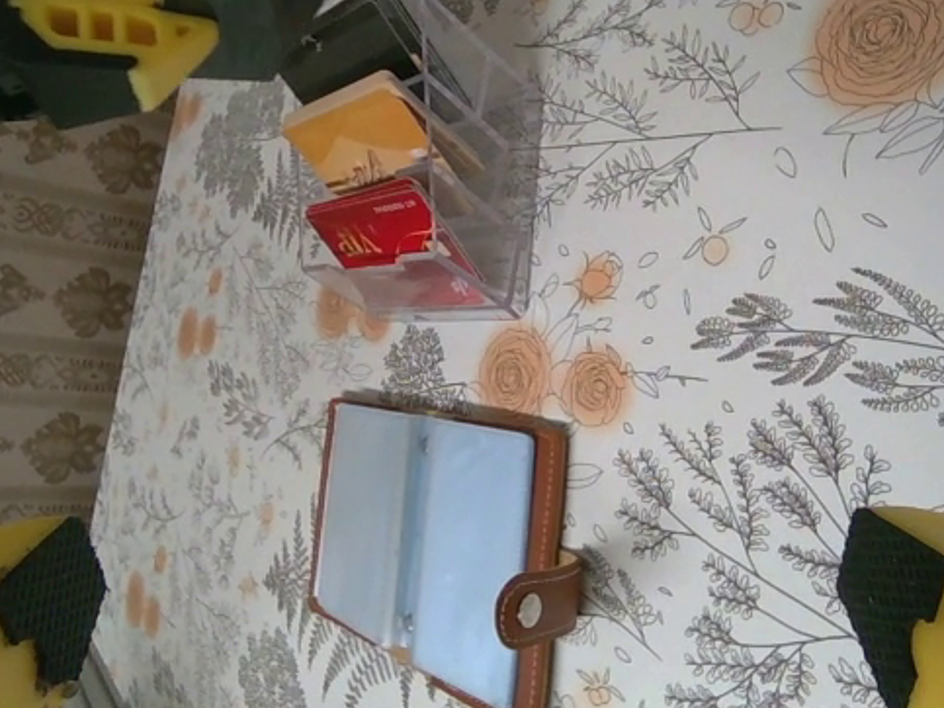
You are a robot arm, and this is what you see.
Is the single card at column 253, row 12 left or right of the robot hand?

Left.

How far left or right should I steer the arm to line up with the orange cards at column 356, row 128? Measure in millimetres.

43 millimetres left.

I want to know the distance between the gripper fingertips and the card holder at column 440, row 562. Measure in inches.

8.7 inches.

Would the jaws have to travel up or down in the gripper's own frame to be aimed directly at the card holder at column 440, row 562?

Down.

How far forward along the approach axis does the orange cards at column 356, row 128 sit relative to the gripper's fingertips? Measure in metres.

0.235 metres.

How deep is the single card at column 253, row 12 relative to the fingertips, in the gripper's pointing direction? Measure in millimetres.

215 millimetres.

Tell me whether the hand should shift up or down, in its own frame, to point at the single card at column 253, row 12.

Up.

